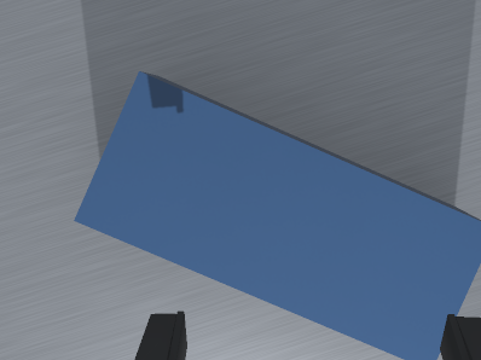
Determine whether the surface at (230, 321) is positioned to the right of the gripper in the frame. nope
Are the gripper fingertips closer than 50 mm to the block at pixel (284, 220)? yep
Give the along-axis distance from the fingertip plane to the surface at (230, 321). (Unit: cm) 3.8 cm
